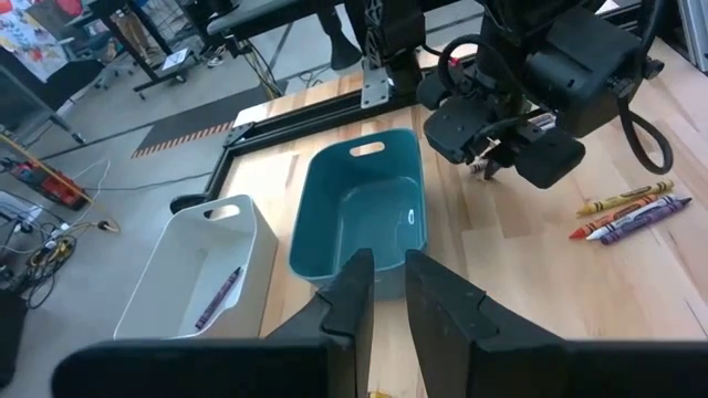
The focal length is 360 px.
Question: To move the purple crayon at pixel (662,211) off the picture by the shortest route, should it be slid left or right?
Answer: right

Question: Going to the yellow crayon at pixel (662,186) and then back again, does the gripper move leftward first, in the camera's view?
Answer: no

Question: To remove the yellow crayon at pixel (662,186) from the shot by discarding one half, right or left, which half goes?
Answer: right

